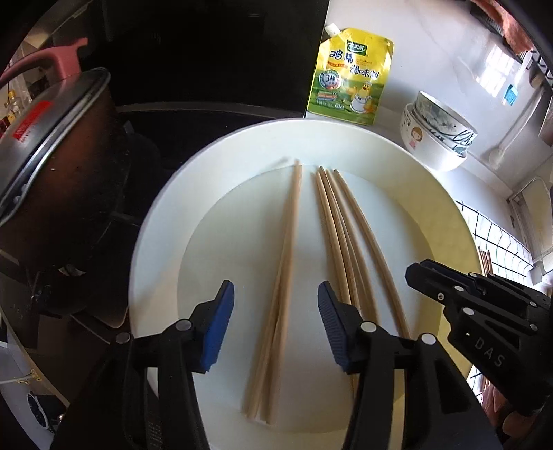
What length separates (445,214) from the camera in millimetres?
171

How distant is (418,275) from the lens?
0.412ft

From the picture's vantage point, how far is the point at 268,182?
0.683 feet

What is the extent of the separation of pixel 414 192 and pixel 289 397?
0.23 meters

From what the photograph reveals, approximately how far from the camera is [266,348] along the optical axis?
0.14 meters

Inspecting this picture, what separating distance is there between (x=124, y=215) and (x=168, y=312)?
0.09 meters

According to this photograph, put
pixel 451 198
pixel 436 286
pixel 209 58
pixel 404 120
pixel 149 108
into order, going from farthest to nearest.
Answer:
pixel 149 108 → pixel 404 120 → pixel 209 58 → pixel 451 198 → pixel 436 286

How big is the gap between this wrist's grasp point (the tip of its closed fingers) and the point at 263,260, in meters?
0.05

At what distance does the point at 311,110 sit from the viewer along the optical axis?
0.32 metres

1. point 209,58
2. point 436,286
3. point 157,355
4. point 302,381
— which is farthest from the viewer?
point 209,58

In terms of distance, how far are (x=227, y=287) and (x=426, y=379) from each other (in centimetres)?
10.3

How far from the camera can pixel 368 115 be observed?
1.020 ft

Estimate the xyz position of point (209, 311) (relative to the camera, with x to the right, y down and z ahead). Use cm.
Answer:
(-3.0, 3.6, 8.8)

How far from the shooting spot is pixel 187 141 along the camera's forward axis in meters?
0.27

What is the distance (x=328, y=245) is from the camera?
18.5 centimetres

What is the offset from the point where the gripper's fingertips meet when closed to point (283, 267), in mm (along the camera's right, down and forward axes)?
(7, -6, 41)

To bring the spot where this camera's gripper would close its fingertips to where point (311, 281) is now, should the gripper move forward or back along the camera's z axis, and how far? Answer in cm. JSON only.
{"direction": "forward", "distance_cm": 3.9}

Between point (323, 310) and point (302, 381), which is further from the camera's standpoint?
point (302, 381)

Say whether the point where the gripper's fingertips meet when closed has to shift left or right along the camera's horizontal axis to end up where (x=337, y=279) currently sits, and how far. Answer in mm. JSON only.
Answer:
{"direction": "right", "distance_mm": 52}

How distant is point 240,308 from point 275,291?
3.1 centimetres

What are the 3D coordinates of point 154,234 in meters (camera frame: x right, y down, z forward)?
(-0.081, 0.001, 0.124)

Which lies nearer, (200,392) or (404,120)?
(200,392)

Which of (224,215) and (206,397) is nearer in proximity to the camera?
(206,397)

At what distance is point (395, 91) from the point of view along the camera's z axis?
0.28 m

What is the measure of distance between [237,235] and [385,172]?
0.558 feet

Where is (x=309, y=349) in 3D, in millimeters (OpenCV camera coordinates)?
(26, 91, 145)

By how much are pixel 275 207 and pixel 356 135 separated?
4.41 inches
